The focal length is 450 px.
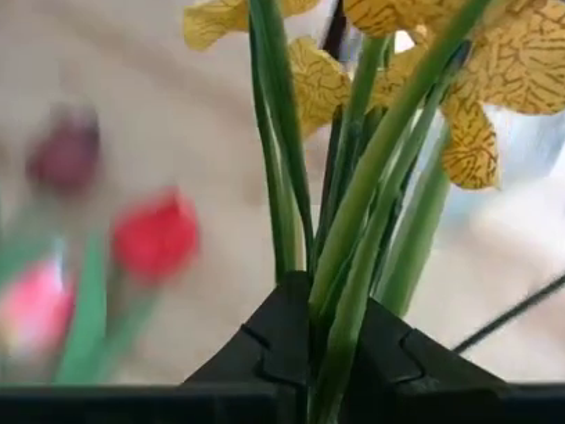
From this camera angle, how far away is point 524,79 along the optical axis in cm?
8.7

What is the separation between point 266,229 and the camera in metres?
0.28

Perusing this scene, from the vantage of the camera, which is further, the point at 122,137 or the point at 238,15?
the point at 122,137

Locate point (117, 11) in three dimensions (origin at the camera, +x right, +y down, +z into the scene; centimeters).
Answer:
(-12.2, -14.7, 33.1)

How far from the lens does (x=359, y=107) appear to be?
0.10 metres

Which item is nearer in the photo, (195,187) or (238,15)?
(238,15)

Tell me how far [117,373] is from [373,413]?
20.6cm

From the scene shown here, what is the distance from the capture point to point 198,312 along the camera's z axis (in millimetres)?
255

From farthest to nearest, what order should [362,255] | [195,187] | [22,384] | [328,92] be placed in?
[195,187]
[22,384]
[328,92]
[362,255]

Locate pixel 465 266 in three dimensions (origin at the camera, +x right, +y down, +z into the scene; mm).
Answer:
(120, 36, 294)

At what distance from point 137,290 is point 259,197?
9.3cm

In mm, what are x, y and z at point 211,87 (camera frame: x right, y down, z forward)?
(-50, -87, 318)

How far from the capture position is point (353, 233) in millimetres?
86

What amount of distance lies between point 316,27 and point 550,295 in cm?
26.5

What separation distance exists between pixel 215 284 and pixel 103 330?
6.5 centimetres

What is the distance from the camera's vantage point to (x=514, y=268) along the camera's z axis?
0.984ft

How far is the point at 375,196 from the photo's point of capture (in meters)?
0.09

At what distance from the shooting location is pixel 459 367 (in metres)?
0.06

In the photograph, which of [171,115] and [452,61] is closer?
[452,61]

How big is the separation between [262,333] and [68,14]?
0.33 meters

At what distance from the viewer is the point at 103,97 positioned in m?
0.30

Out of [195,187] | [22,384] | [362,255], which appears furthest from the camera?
[195,187]

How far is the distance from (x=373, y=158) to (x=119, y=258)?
0.21 metres
